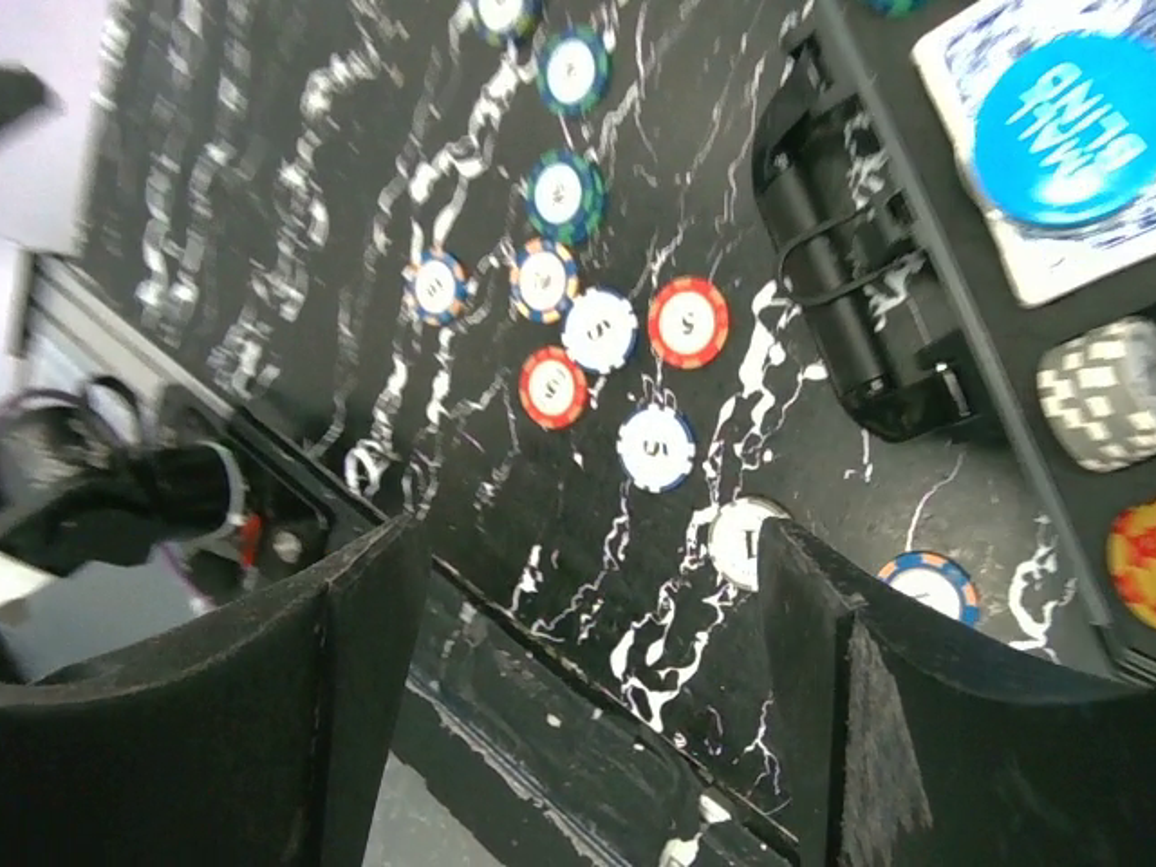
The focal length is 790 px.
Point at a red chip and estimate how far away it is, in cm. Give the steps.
Location: (687, 315)
Edge pixels: (689, 277), (689, 369)
Apparent size = 369 − 277 = 92 px
Real size ≈ 4.1 cm
Depth = focal length × real size ÷ apparent size = 790 × 4.1 ÷ 92 = 35.2 cm
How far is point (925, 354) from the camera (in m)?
0.256
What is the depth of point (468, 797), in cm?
44.0
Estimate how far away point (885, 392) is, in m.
0.283
